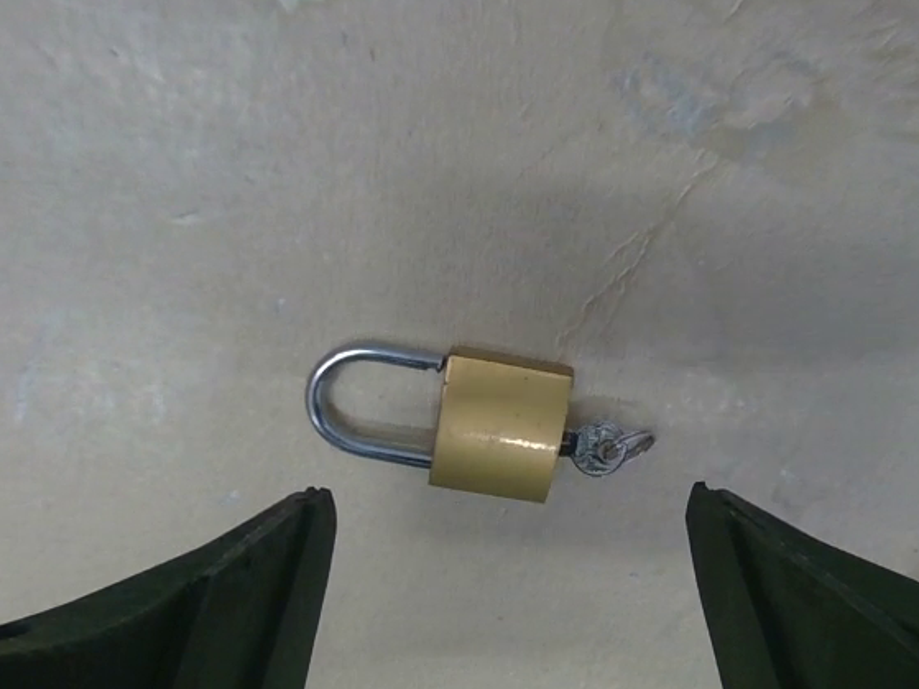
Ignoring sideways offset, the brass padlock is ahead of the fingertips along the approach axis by 23 mm.
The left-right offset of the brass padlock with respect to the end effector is 3 mm left.
